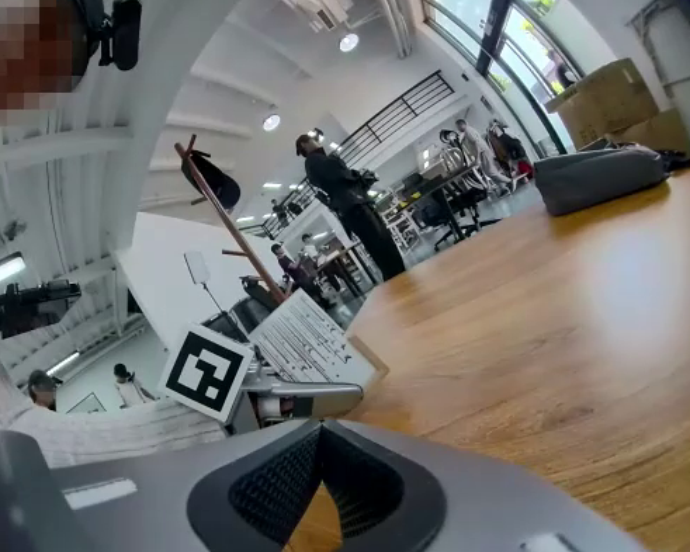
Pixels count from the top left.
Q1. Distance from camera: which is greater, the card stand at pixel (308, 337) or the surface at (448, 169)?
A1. The surface at (448, 169)

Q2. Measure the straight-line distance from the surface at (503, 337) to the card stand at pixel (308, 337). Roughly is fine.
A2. 0.2 m

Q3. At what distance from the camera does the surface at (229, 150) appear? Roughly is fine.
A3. 4.4 m

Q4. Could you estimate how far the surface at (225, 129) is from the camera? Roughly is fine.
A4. 4.0 m

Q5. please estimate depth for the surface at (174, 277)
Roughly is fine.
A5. 2.4 m

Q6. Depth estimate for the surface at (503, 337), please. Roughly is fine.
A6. 0.2 m

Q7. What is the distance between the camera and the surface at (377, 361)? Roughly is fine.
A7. 0.2 m

